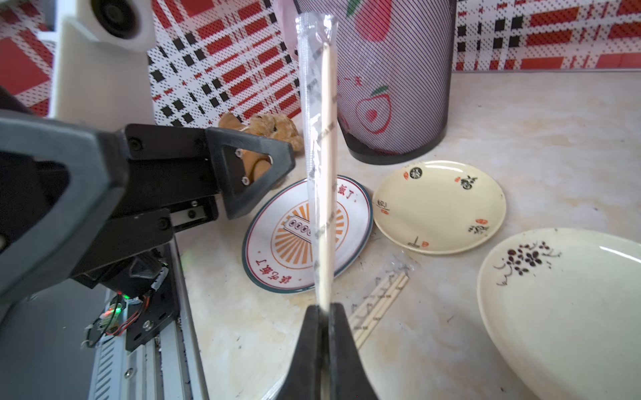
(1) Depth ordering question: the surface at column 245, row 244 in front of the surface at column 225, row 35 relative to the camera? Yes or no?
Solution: yes
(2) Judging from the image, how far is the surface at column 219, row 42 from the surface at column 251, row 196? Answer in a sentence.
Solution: From the surface at column 219, row 42 to the surface at column 251, row 196 it is 58.1 cm.
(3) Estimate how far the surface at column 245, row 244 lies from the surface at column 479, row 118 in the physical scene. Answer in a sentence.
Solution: distance from the surface at column 479, row 118 to the surface at column 245, row 244 is roughly 45.3 cm
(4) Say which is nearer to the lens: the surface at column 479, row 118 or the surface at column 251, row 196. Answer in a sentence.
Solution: Of the surface at column 251, row 196 and the surface at column 479, row 118, the one nearer the lens is the surface at column 251, row 196.
